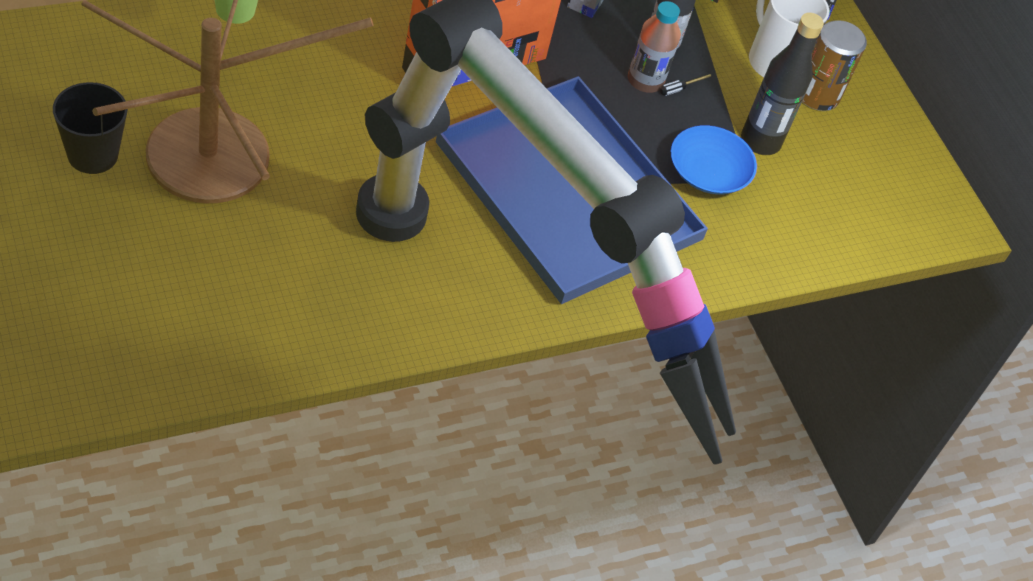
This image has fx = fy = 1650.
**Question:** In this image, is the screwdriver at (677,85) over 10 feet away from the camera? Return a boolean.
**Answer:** false

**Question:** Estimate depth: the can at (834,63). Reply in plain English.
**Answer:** Roughly 7.5 feet.

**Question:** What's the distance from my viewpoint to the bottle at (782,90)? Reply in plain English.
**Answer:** The bottle at (782,90) sits about 7.2 feet away.

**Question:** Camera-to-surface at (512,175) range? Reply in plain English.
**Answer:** 7.2 feet, roughly.

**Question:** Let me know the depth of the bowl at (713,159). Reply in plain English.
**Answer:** Its depth is about 7.4 feet.

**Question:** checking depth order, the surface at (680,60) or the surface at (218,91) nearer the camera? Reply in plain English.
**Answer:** Closer: the surface at (218,91)

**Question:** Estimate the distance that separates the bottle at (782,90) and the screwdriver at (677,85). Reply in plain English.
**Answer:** Best guess: 0.6 feet.

